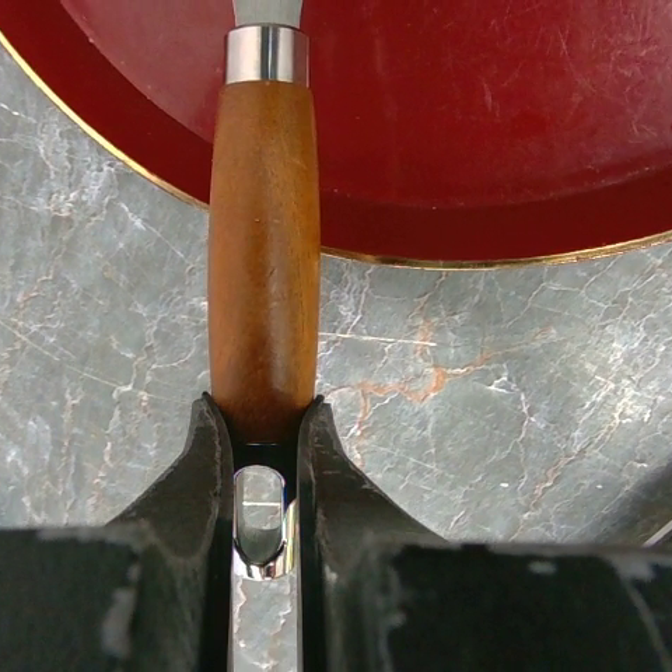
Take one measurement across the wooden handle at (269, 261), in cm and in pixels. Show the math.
Actual size ≈ 2.3 cm
Endpoints: (209, 261), (318, 261)
Size in pixels = 318 − 209 = 109 px
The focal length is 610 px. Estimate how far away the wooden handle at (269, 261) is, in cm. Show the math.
Depth = focal length × actual size ÷ size in pixels = 610 × 2.3 ÷ 109 = 12.9 cm
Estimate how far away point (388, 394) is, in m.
0.209
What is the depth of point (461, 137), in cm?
16.2
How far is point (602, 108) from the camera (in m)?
0.149
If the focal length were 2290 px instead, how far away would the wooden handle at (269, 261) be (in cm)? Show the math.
Depth = focal length × actual size ÷ size in pixels = 2290 × 2.3 ÷ 109 = 48.3 cm
